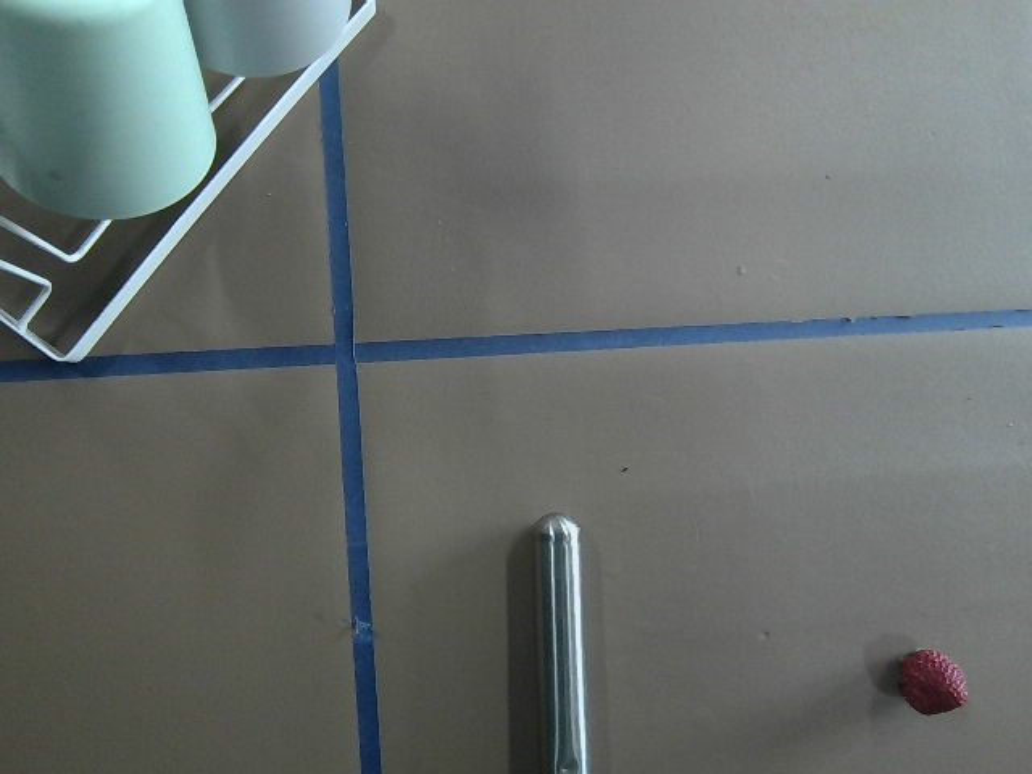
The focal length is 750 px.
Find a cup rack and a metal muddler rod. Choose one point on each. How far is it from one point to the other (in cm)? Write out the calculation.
Cup rack: pixel (73, 273), depth ≈ 34.6 cm
Metal muddler rod: pixel (565, 697), depth ≈ 36.0 cm
Difference across the image ≈ 30.5 cm
Depth difference = 36.0 - 34.6 = 1.4 cm
Straight-line distance = √(difference across the image² + depth difference²) = √(30.5² + 1.4²) = 30.5 cm
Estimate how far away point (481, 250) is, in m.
0.375
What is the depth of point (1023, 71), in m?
0.420
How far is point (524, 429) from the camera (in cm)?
37.7
